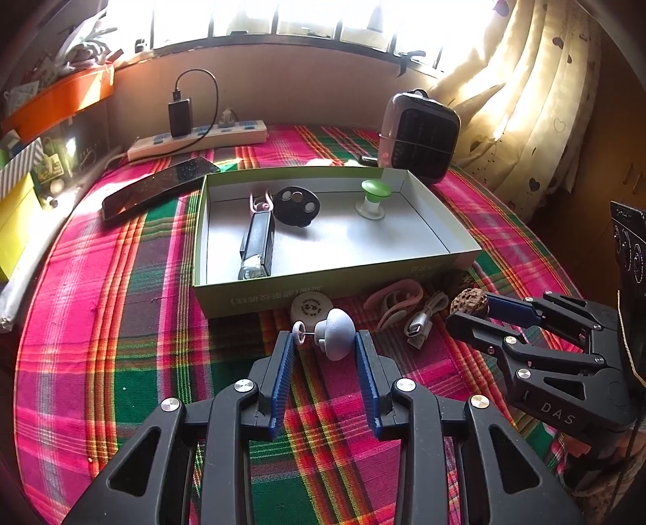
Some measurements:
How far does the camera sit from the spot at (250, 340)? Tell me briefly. Depth: 0.151 metres.
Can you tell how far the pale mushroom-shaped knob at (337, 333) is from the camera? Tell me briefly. Roughly 0.110 metres.
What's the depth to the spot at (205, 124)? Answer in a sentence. The camera is 0.432 metres from the spot at (205, 124).
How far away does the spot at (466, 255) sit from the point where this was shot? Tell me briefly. Close to 0.194 metres.
